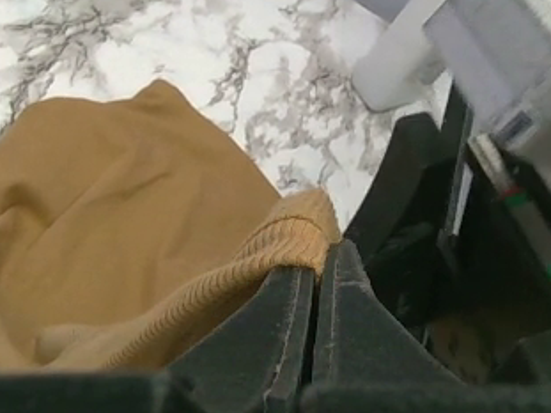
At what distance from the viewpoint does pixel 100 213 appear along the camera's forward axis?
455mm

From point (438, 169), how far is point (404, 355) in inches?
4.41

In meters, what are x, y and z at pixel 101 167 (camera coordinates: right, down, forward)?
(-0.112, -0.026, 0.467)

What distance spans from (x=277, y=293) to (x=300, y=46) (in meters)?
0.580

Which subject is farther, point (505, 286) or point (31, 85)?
point (31, 85)

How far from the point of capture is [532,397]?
0.108 ft

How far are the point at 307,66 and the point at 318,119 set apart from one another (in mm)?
65

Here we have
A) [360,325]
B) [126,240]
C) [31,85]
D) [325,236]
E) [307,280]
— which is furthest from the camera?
[31,85]

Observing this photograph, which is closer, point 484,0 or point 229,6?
point 484,0

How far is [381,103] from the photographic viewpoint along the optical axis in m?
0.655

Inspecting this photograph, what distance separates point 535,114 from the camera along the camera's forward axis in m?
0.126

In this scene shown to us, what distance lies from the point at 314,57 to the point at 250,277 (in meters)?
0.561

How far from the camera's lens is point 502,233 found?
0.179 meters

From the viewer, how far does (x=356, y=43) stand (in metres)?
0.709

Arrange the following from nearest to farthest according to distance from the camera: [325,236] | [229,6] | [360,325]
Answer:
1. [360,325]
2. [325,236]
3. [229,6]

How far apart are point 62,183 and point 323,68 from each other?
0.990 feet

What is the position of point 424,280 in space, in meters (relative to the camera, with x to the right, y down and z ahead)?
(0.049, 0.024, 0.224)

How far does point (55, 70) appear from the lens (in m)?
0.527

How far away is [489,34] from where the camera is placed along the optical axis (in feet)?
0.458

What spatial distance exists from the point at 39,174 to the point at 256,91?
0.220 meters

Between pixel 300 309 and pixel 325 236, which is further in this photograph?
pixel 325 236

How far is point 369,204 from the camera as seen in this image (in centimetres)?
21.5

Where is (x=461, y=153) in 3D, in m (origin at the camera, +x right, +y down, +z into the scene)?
(0.053, -0.015, 0.194)
